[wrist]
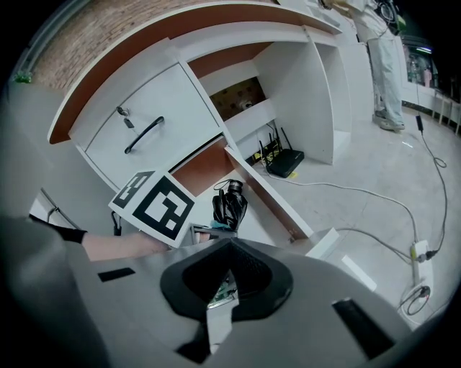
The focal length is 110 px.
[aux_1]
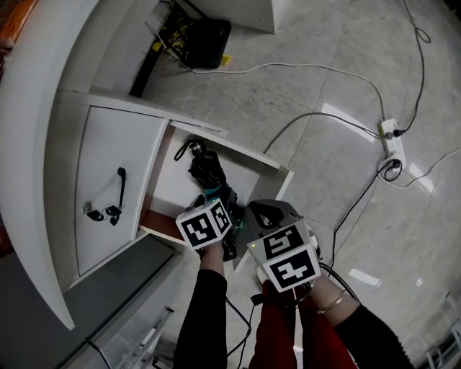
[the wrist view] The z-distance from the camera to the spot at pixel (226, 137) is 25cm.
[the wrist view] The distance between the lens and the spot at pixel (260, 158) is 88cm.
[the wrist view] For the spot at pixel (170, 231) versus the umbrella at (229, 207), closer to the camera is the spot at pixel (170, 231).
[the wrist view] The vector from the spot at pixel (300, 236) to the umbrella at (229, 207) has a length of 14cm.
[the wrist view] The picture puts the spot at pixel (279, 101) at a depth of 55cm.
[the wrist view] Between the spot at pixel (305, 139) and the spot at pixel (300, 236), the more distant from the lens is the spot at pixel (305, 139).
